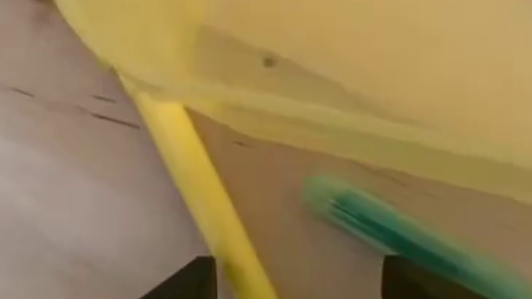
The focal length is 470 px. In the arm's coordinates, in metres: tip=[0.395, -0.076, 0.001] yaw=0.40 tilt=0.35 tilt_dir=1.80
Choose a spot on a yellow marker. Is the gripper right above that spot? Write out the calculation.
Yellow marker: pixel (217, 241)
Where the gripper would land: (296, 272)
Error right in the picture ≈ -0.020 m
Error up in the picture ≈ 0.009 m
Picture right, in the arm's axes = (cos(yaw), sin(yaw)) = (cos(0.40), sin(0.40)) = (0.921, 0.389)
Picture up, in the arm's axes = (-sin(yaw), cos(yaw)) = (-0.389, 0.921)
Move = error right × picture right + error up × picture up = -0.020 × (0.921, 0.389) + 0.009 × (-0.389, 0.921) = (-0.022, 0.001) m
New position = tip + move = (0.395, -0.076) + (-0.022, 0.001) = (0.373, -0.075) m
Length of the move = √((-0.022)² + 0.001²) = 0.022 m
Lined up (within 0.02 m)? 0.022 ≥ 0.02, so no
